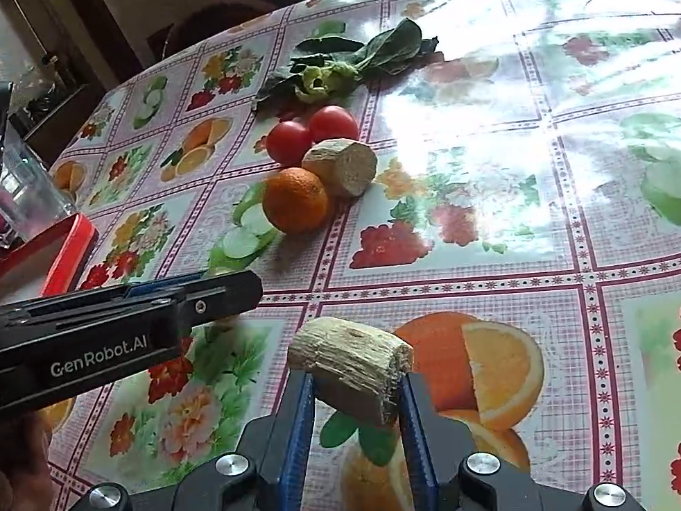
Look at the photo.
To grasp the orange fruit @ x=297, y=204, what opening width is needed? 3.6 cm
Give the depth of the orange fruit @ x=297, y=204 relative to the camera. 22.0 cm
